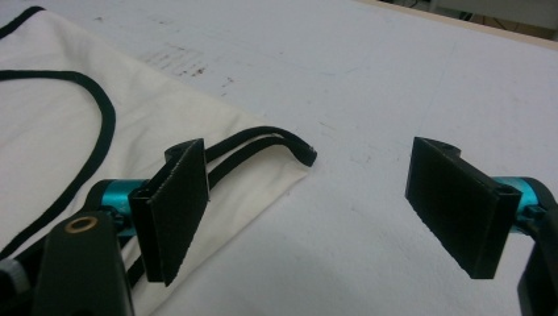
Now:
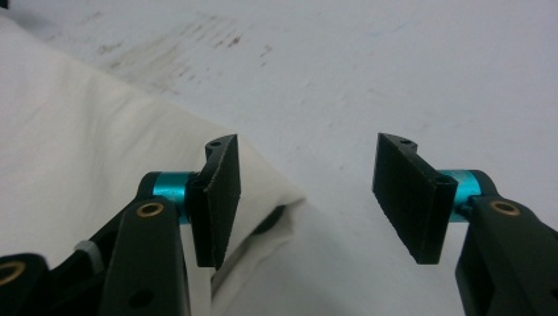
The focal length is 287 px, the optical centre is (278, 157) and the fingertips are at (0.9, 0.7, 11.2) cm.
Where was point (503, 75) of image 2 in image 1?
[438, 116]
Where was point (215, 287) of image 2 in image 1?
[159, 304]
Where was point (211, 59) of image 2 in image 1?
[174, 86]
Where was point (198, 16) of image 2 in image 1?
[166, 46]
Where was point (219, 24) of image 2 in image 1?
[185, 55]
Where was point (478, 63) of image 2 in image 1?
[418, 105]
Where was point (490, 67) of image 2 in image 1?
[428, 109]
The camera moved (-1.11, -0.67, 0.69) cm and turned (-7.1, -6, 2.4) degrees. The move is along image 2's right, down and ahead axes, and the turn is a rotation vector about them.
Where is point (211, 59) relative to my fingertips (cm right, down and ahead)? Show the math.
Same point in image 1: (174, 86)
Lens distortion: small
Corrected for the turn = (174, 86) rotated by (7.1, 6, -2.4) degrees = (200, 54)
Disparity in x = 200 − 211 = -11 px
Pixels from centre = 200 − 278 = -78 px
Depth = (focal length × move right − pixels from centre × move ahead) / disparity = (287 × (-1.11) − (-78) × 0.69) / (-11) = (-318.57 − (-53.82)) / (-11) = -264.75 / (-11) = 24.1 cm
Right of the camera = (x − centre x) × depth / focal length = (211 − 278) × 24.1 / 287 = -5.6 cm
Down from the camera = (y − centre y) × depth / focal length = (59 − 157) × 24.1 / 287 = -8.2 cm
Offset = (right, down, depth) − fingertips = (-5.6, -8.2, 24.1) − (0.9, 0.7, 11.2) = (-6.5, -8.9, 12.9) cm
Between the fingers? no
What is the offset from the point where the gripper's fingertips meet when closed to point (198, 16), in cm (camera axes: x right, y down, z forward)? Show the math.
Same point in image 1: (166, 46)
Lens distortion: small
Corrected for the turn = (166, 46) rotated by (7.1, 6, -2.4) degrees = (189, 12)
Disparity in x = 189 − 198 = -9 px, too small to triangulate
Depth ≈ 28.0 cm
Right of the camera ≈ -7.9 cm
Down from the camera ≈ -13.9 cm
Offset = (right, down, depth) − fingertips = (-7.9, -13.9, 28.0) − (0.9, 0.7, 11.2) = (-8.8, -14.6, 16.8) cm
Between the fingers? no
